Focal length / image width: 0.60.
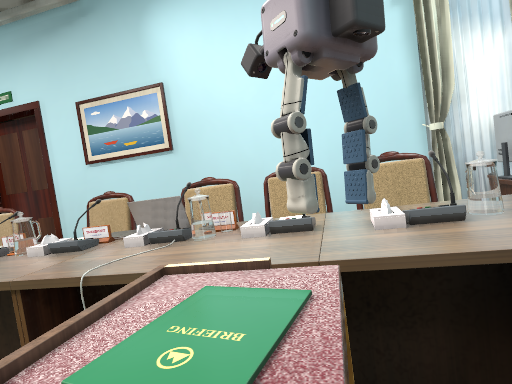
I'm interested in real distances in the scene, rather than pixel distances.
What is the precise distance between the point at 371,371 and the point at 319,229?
0.559 metres

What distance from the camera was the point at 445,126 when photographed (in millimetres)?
2584

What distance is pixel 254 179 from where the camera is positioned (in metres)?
3.060

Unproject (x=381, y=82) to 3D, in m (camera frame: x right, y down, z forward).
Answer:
(1.082, -0.944, 2.714)

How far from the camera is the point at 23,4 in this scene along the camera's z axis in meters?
3.406

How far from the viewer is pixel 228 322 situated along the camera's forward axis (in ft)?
1.571

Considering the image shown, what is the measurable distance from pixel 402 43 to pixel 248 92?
1.383m

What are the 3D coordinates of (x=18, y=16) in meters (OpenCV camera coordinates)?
(-2.611, -1.929, 3.462)

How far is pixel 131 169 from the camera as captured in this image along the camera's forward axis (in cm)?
337.3

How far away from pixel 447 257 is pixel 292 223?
62.5cm

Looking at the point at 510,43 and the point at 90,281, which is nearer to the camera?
the point at 90,281

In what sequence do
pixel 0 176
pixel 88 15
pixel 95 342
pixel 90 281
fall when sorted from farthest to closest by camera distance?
1. pixel 0 176
2. pixel 88 15
3. pixel 90 281
4. pixel 95 342

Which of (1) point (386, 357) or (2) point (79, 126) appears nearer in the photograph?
(1) point (386, 357)

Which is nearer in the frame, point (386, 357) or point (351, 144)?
point (351, 144)

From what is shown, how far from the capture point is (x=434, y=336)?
110.5 cm

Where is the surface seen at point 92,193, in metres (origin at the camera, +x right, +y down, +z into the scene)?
(-1.826, 0.017, 3.517)

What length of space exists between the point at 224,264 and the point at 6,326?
4.962 feet

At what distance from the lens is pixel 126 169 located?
338.7 cm

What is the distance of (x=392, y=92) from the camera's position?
270.1cm

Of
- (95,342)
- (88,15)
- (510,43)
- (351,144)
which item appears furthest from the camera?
(88,15)

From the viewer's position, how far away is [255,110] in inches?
117.98

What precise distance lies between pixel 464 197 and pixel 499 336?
1829 millimetres

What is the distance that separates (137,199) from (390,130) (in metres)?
2.601
